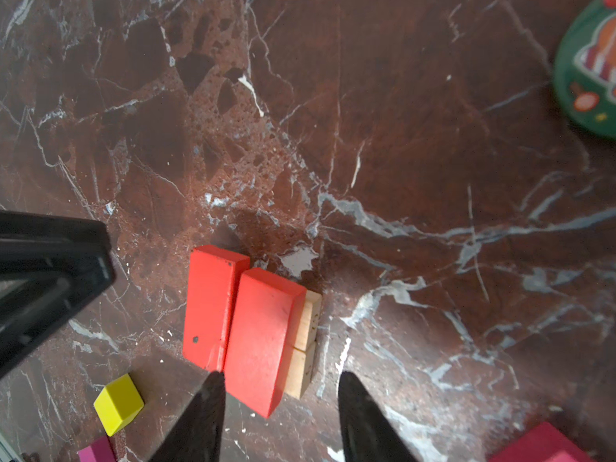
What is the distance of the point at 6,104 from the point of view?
264 millimetres

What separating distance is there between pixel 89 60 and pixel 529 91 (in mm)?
289

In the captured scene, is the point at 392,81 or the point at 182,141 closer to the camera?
the point at 392,81

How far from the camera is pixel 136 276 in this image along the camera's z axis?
0.652ft

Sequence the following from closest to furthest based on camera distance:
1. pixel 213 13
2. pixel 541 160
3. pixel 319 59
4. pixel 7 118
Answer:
pixel 541 160 → pixel 319 59 → pixel 213 13 → pixel 7 118

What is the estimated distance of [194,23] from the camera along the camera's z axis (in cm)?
15.9

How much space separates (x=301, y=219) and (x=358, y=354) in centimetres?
7.0

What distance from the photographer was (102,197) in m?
0.208

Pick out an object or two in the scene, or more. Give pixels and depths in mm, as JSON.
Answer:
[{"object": "tan bars", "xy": [304, 333], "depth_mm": 131}, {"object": "yellow cube", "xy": [118, 403], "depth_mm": 193}]

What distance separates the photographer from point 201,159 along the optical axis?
0.165 m

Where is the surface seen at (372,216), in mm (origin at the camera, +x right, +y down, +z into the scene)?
(29, -6, 129)

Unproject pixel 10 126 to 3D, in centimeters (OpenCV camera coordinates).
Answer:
(-33.7, -11.2, 26.4)

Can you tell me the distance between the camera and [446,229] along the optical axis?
0.119m

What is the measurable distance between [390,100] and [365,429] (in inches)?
4.59

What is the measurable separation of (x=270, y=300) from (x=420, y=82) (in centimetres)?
10.9

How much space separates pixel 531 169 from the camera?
108 millimetres

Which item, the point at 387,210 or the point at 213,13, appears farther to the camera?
the point at 213,13

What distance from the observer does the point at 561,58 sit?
0.099 metres
